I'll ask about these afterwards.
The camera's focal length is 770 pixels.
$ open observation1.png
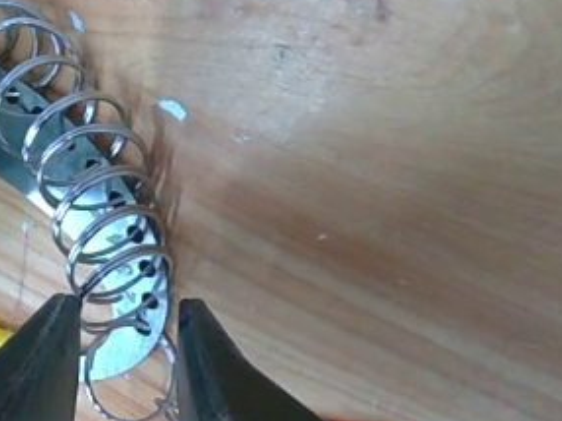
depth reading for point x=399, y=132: 5 inches
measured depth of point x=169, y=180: 6 inches
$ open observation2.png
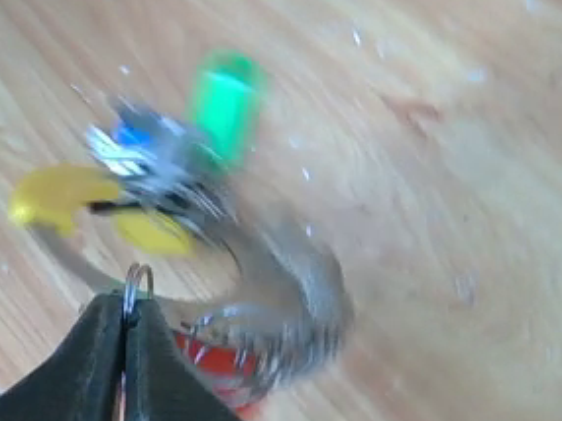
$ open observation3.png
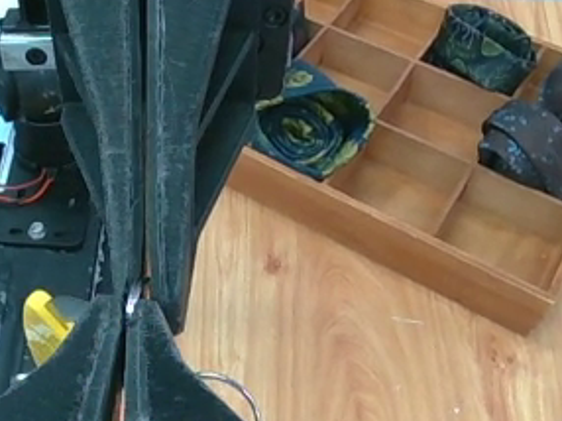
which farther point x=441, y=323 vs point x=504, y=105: point x=504, y=105
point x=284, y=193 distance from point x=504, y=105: 8 inches
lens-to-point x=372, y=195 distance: 25 inches
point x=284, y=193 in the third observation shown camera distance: 24 inches
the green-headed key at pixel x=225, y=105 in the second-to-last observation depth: 12 inches
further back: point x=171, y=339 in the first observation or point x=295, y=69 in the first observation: point x=171, y=339 in the first observation
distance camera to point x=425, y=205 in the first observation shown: 5 inches
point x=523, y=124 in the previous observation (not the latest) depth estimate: 11 inches
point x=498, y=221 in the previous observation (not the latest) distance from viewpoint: 11 inches
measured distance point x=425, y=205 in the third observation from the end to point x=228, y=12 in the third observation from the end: 2 inches
